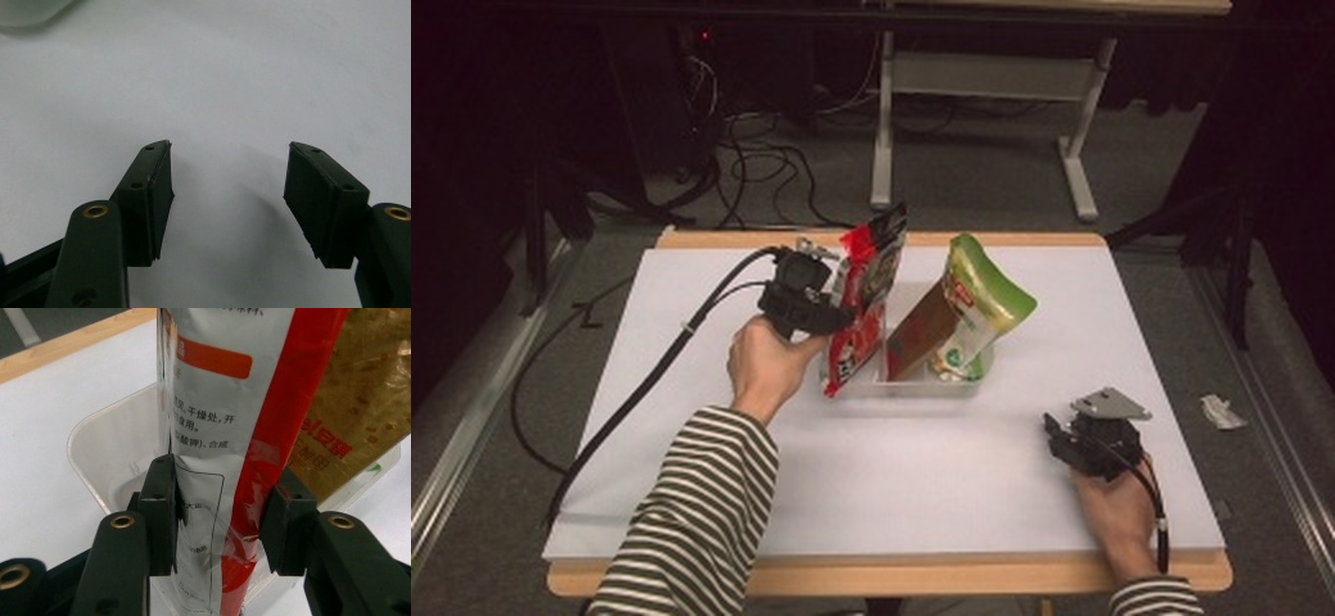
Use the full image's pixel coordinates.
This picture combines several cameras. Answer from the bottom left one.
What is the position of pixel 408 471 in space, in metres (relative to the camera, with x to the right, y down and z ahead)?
(0.207, 0.010, 0.296)

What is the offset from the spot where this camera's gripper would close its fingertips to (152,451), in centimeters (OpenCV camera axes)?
(-4.9, -1.7, 12.9)

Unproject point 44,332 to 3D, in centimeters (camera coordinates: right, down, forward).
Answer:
(-73.7, -59.0, 122.1)

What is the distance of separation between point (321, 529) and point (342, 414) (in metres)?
0.110

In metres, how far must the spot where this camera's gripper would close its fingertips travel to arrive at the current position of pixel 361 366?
0.102

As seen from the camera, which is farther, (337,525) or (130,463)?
(130,463)

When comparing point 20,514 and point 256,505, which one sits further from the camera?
point 20,514

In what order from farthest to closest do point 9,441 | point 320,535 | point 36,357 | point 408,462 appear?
point 36,357
point 408,462
point 9,441
point 320,535

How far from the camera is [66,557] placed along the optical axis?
21.3cm

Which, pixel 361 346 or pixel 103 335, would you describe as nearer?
pixel 361 346

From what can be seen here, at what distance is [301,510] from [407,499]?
0.870 ft

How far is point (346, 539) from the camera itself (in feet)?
0.223

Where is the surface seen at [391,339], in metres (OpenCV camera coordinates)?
(0.088, -0.058, 0.138)

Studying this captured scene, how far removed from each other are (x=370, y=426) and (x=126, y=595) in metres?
0.157

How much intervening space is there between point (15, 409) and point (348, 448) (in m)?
0.296

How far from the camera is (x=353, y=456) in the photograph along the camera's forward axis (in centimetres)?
16.9

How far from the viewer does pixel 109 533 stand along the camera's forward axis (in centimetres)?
6.6

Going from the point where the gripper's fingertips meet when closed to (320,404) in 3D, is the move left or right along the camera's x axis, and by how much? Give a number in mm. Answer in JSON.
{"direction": "right", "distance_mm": 64}

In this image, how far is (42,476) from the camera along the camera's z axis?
0.241 m

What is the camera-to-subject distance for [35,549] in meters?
0.213

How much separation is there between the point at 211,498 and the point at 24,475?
228 mm

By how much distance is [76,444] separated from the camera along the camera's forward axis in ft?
0.534

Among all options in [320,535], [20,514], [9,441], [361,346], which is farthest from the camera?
[9,441]

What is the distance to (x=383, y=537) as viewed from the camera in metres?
0.259

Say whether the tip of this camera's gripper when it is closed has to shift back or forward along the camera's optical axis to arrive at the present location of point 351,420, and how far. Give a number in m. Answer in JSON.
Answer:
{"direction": "forward", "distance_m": 0.046}

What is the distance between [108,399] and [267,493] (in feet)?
0.818

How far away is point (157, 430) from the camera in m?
0.224
